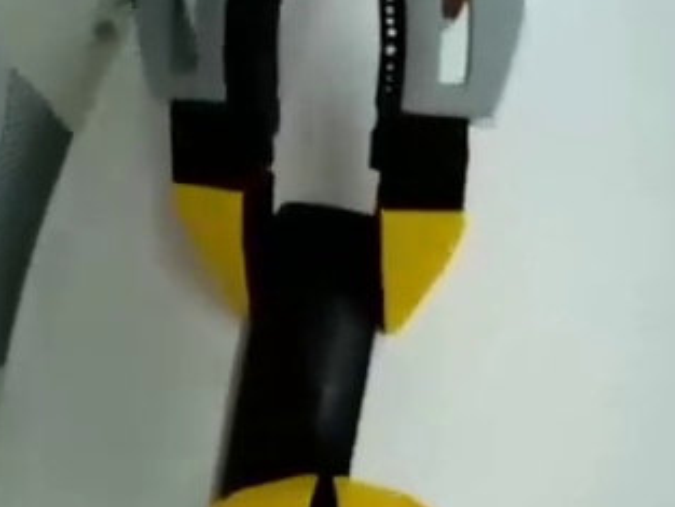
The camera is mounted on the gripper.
what is distance of point column 639, row 298 to the camera
Answer: 0.148 m
Check which of point column 253, row 199 and point column 531, row 124 is farther from the camera.
Answer: Point column 531, row 124
How far is point column 538, row 37 from me, looking through this camera?
Answer: 0.175 m
Compute the depth of point column 453, row 454 in camera coordinates.
Answer: 0.137 m
Can you tell how far point column 445, row 44 is from the camera?
Answer: 0.174 m
Please report the distance between the lens and point column 660, row 158.
Answer: 0.162 m
How far does point column 453, row 454 sit from point column 639, row 298?
Answer: 0.092 m
